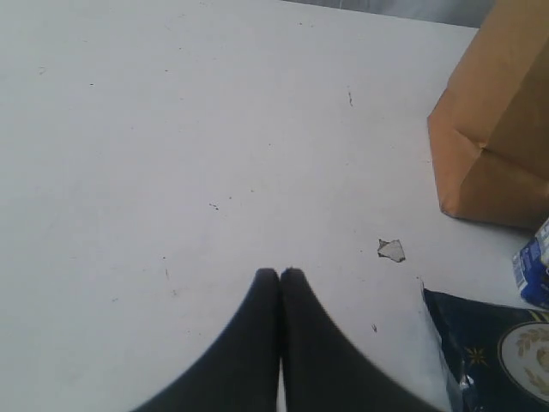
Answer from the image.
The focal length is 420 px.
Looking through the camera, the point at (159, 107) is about 42.3 centimetres away.
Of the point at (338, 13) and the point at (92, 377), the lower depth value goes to the point at (92, 377).
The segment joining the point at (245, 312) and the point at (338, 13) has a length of 64.8 centimetres.
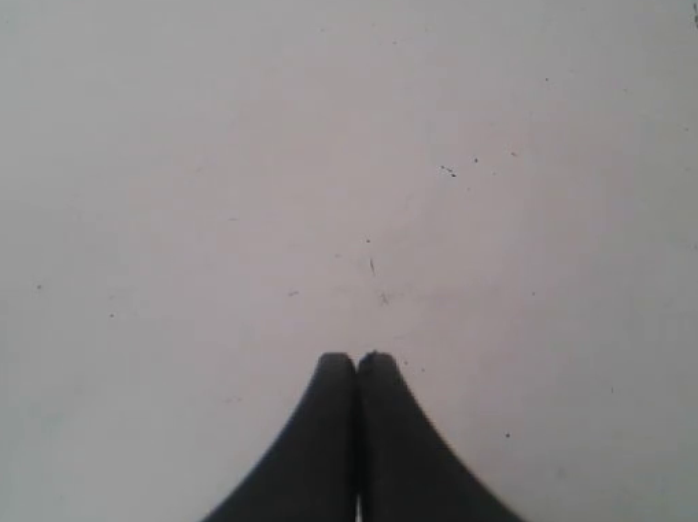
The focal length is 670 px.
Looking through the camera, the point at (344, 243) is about 29.4 centimetres away.
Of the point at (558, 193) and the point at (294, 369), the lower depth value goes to the point at (294, 369).
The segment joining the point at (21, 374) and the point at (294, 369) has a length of 9.7 centimetres.
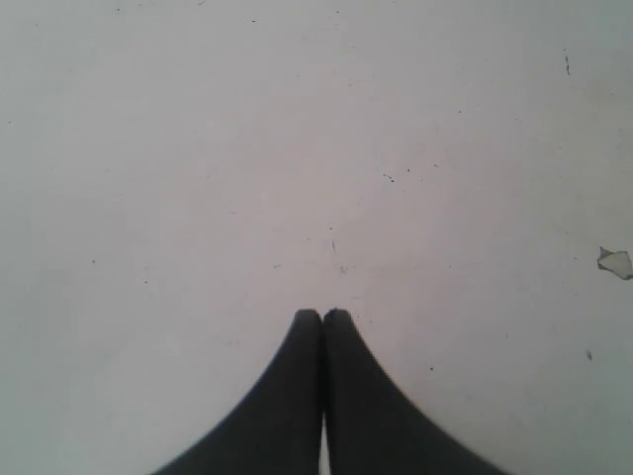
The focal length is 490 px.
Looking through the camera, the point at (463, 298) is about 27.4 centimetres away.
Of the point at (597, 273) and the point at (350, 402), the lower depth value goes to the point at (350, 402).
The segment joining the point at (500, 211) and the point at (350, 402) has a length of 27.0 centimetres.
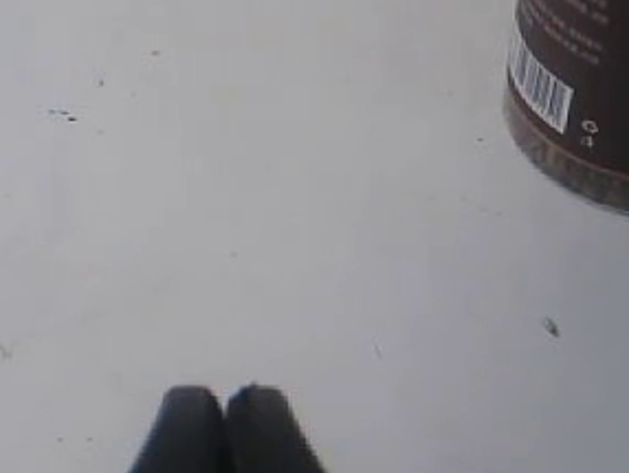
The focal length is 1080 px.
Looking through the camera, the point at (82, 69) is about 32.0 centimetres away.
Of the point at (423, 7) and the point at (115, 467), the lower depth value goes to the point at (115, 467).
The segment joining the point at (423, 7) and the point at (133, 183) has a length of 11.0 centimetres.
